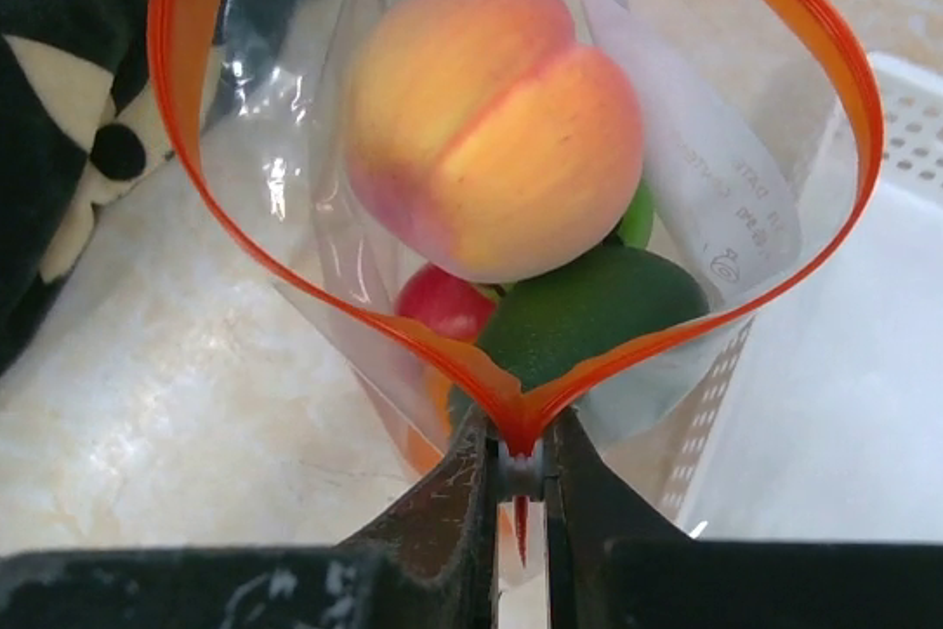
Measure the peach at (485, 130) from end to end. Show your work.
Real size: about 7.7 cm
Edge pixels: (388, 14), (585, 249)
Apparent size = sqrt((585 - 388)^2 + (249 - 14)^2) = 307 px
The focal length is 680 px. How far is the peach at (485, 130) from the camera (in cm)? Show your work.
Distance = focal length * real size / apparent size = 680 * 7.7 / 307 = 17.1 cm
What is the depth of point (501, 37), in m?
0.16
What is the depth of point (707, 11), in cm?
44.4
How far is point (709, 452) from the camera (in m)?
0.31
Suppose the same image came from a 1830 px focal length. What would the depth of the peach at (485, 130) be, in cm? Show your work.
Distance = focal length * real size / apparent size = 1830 * 7.7 / 307 = 45.9 cm
